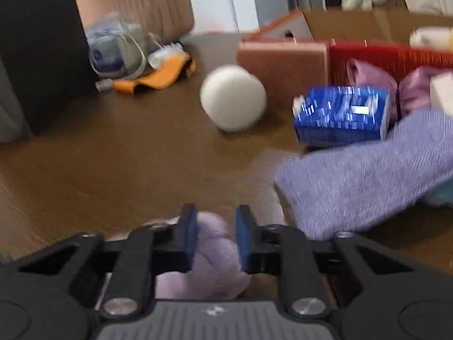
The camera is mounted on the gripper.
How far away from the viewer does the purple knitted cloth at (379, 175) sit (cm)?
17.2 centimeters
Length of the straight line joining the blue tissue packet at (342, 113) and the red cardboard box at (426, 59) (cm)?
11.9 centimeters
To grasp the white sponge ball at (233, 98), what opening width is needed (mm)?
68 millimeters
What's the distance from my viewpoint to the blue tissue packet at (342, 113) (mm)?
244 millimeters
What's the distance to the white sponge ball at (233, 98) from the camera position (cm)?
30.5 centimeters
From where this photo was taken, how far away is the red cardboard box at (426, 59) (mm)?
259 millimeters
